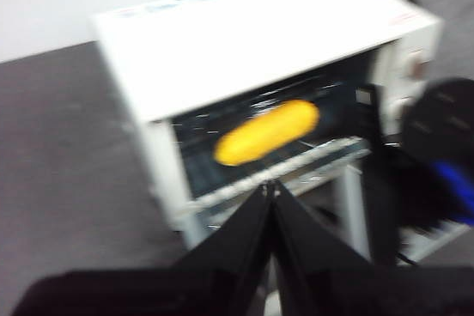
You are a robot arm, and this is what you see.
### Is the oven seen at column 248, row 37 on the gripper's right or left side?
Left.

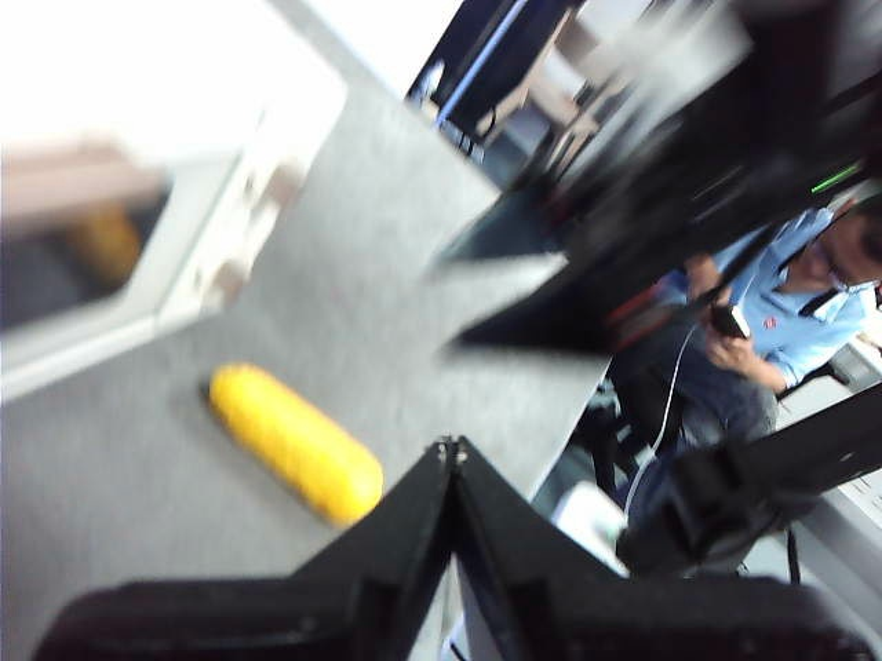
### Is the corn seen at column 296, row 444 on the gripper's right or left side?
Left.

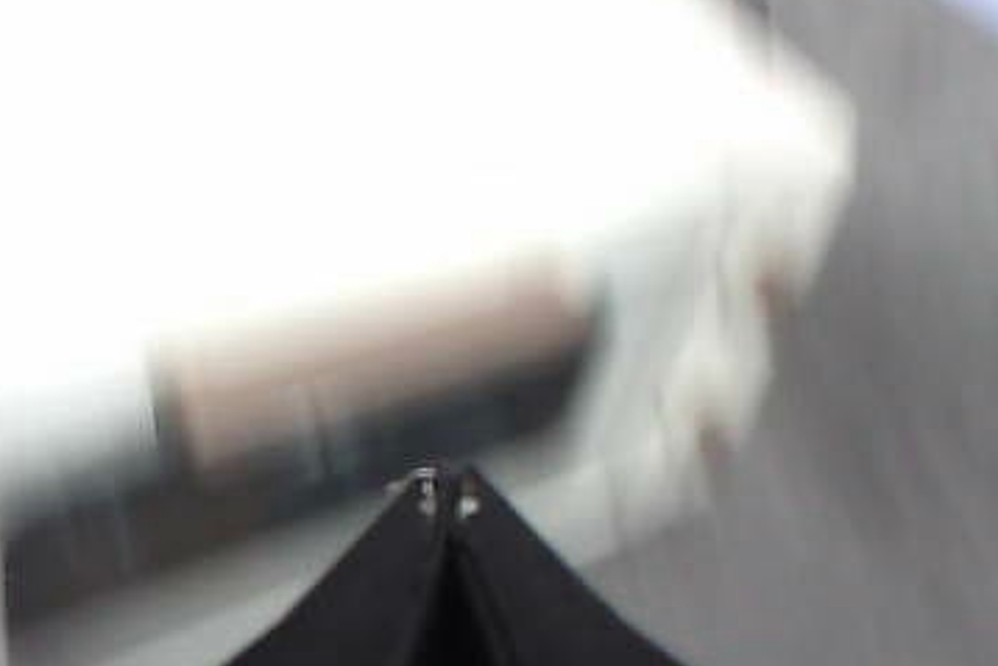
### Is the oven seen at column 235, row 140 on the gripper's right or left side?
Left.

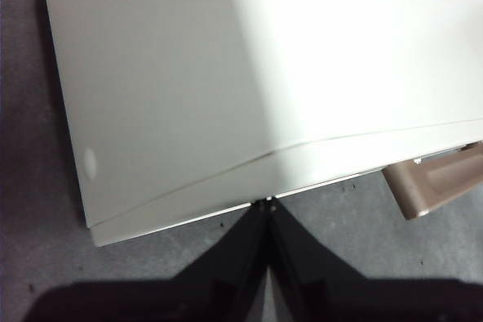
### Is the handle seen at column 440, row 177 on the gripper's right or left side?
Right.

